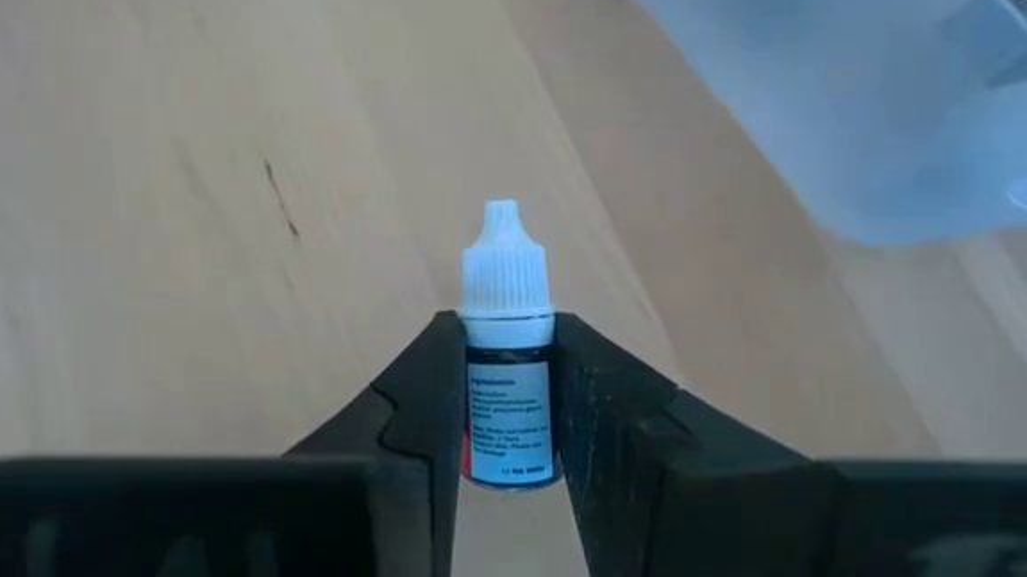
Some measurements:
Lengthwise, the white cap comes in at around 2 centimeters.
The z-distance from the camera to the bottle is 10 centimeters.
